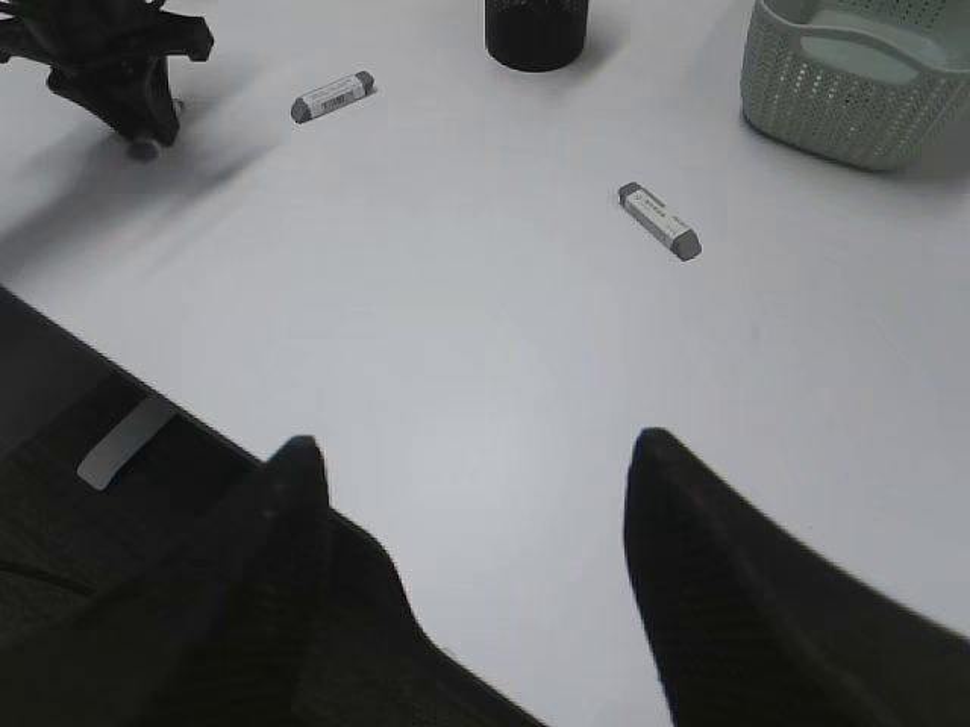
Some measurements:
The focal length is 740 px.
The side offset from the fingertips to the basket at (857,82) works out to 229 mm right.
The along-axis distance from the fingertips to the basket at (857,82) works out to 358 mm.
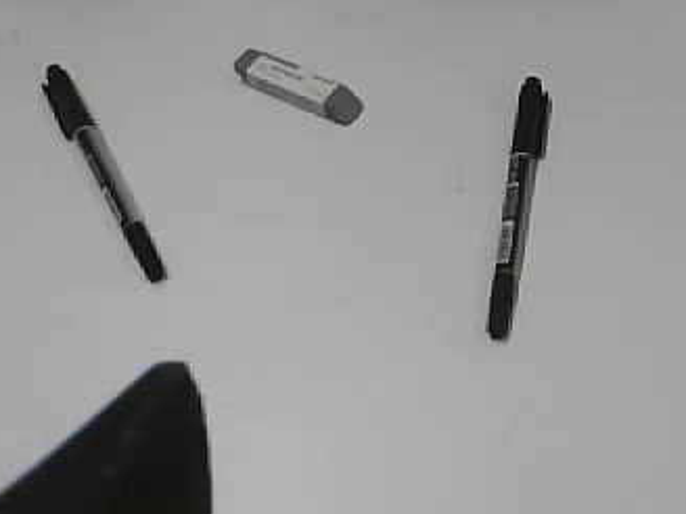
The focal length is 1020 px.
The side offset from the fingertips to the eraser at (266,74) works out to 85 mm left.
The along-axis distance from the fingertips to the eraser at (266,74) works out to 368 mm.
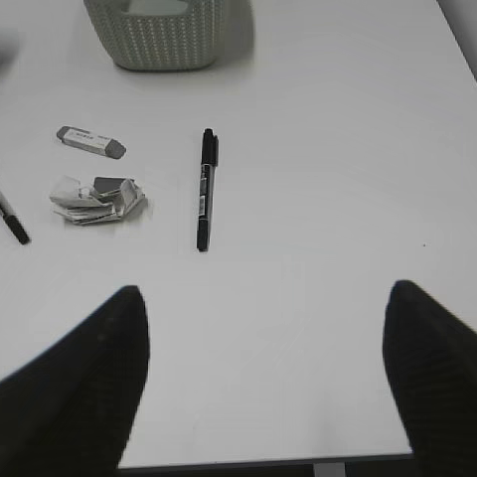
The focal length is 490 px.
The side offset from the fingertips to the eraser works out to 166 mm left.
The along-axis distance from the fingertips to the pen holder at (147,35) works out to 425 mm.
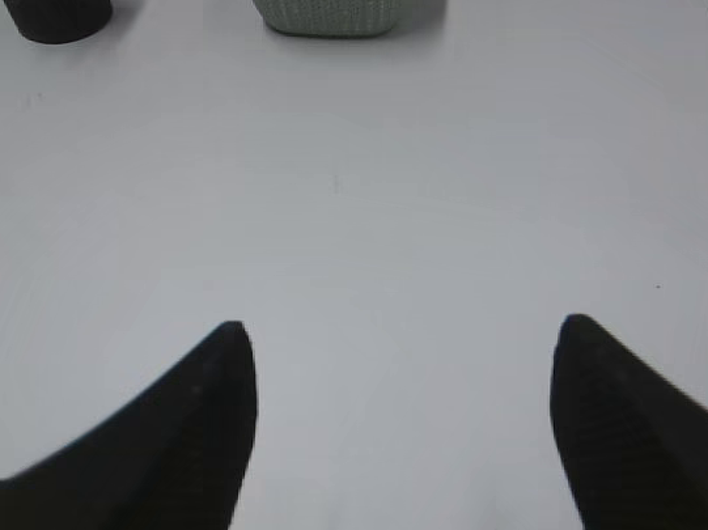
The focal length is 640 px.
The side offset from the fingertips to the basket at (312,0) works out to 67 mm left.
The along-axis distance from the fingertips to the basket at (312,0) works out to 441 mm.
